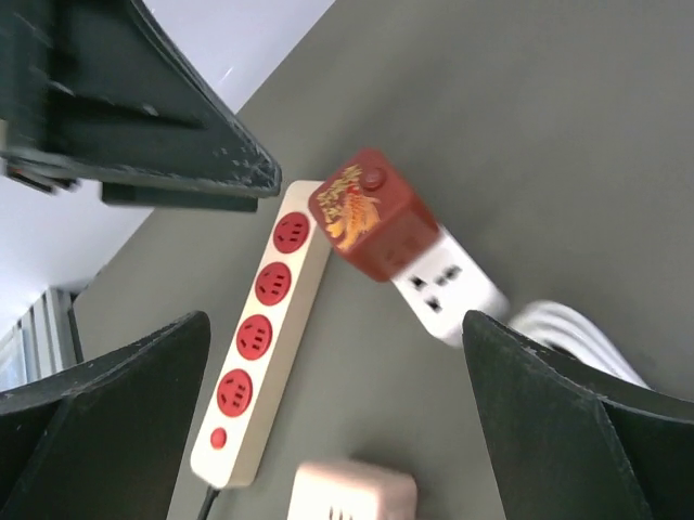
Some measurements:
Input: If the photo were cut along a vertical line running between the red plug at pixel (x=380, y=226) and the white power strip at pixel (x=240, y=416), which piece would hold the red plug at pixel (x=380, y=226), the right or left one?
Output: Right.
Input: To keep a tool well away from the white power strip at pixel (x=240, y=416), on which side of the red plug at pixel (x=380, y=226) should it wait, left or right in the image?
Output: Right.
